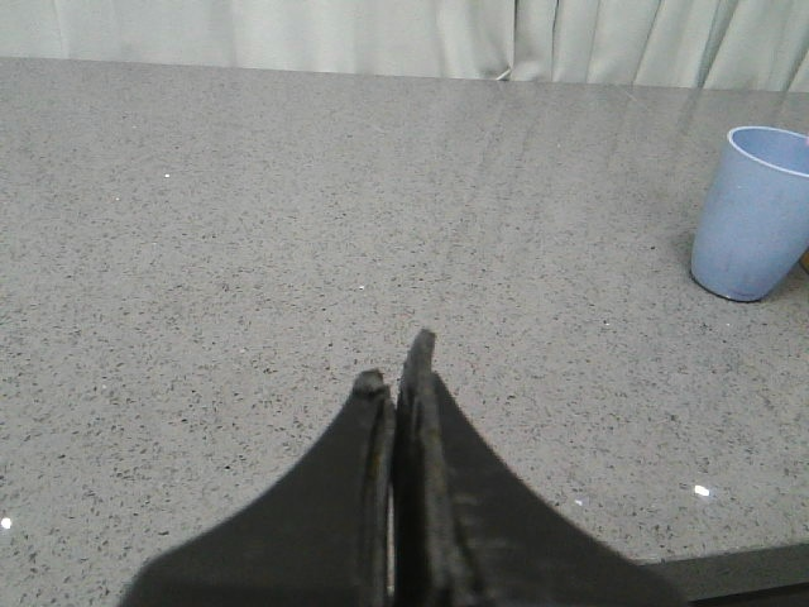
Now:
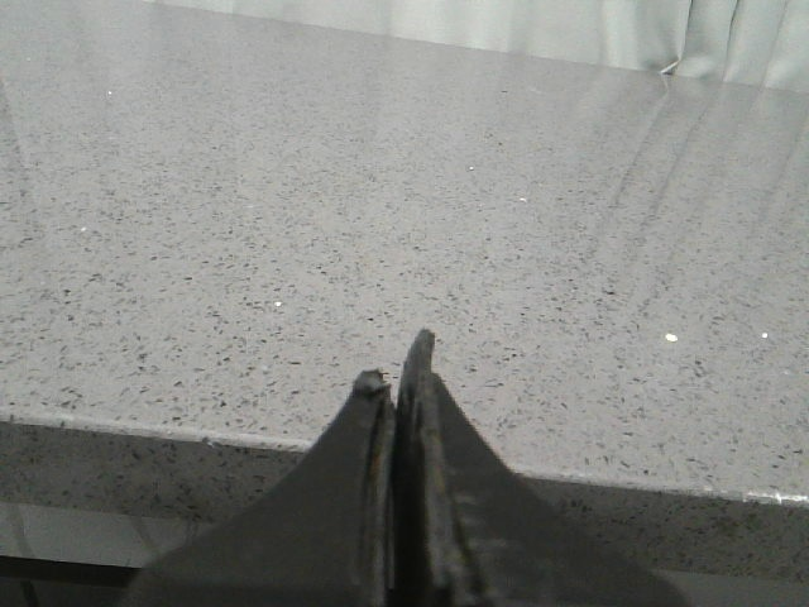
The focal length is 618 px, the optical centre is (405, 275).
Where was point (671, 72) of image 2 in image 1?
[506, 78]
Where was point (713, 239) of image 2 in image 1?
[517, 303]
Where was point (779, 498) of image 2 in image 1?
hidden
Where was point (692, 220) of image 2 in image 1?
[502, 283]
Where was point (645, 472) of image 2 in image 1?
hidden
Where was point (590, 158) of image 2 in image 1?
[424, 217]
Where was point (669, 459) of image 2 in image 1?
hidden
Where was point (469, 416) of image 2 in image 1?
hidden
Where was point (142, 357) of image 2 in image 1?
[33, 554]
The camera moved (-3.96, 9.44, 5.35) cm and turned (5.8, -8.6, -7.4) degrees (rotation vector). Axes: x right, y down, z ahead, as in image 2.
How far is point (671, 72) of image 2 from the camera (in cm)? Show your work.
Same point in image 1: (506, 78)
Lens distortion: small
Corrected for the turn = (506, 78) rotated by (-5.8, 8.6, 7.4) degrees = (621, 159)
Disparity in y = 159 - 72 = 87 px
Pixels from centre = 159 - 275 = -116 px
Depth = (focal length · move down - pixels from centre · move ahead) / disparity = (618 · 9.44 - (-116) · 5.35) / 87 = (5833.92 - (-620.6)) / 87 = 6454.52 / 87 = 74.2 cm
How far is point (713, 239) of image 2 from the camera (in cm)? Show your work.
Same point in image 1: (517, 303)
Lens distortion: small
Corrected for the turn = (517, 303) rotated by (-5.8, 8.6, 7.4) degrees = (609, 390)
Disparity in y = 390 - 239 = 151 px
Pixels from centre = 390 - 275 = 115 px
Depth = (focal length · move down - pixels from centre · move ahead) / disparity = (618 · 9.44 - 115 · 5.35) / 151 = (5833.92 - 615.25) / 151 = 5218.67 / 151 = 34.6 cm
